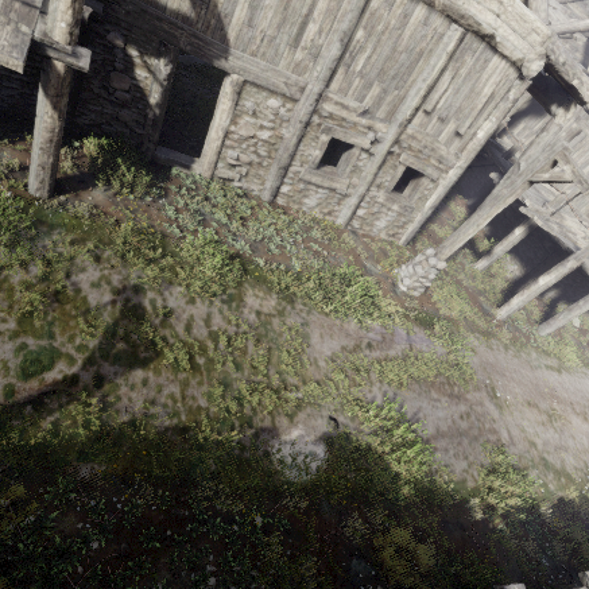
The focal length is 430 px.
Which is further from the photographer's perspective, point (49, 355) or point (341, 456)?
point (341, 456)

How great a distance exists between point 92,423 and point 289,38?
8.26 m

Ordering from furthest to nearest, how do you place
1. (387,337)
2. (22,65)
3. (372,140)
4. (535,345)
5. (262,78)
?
(535,345) > (372,140) > (387,337) > (262,78) > (22,65)

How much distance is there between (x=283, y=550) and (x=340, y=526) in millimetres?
1167

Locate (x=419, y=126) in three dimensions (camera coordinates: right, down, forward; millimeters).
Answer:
(3026, -4078, 11464)

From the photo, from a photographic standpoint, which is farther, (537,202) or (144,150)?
(537,202)

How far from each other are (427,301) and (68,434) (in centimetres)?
1044

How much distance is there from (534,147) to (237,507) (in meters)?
12.2

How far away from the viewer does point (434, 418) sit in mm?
9648

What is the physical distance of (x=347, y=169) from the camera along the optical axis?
11.7 meters

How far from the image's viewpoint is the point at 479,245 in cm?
1809

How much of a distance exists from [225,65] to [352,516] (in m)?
9.06

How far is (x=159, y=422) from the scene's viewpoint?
6190 millimetres

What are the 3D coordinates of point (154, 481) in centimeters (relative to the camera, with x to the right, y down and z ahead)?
(-201, 269, 578)

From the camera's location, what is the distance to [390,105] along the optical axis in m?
10.9

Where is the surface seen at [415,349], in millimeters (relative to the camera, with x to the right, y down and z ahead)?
(2943, 1426, 10871)

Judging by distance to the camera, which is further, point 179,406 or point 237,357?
point 237,357

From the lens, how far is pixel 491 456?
9.82 metres

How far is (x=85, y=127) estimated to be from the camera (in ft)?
30.7

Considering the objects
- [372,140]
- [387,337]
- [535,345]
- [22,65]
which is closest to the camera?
[22,65]

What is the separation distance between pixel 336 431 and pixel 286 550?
2.31 metres

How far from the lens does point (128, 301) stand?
286 inches

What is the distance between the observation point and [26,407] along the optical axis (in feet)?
17.5
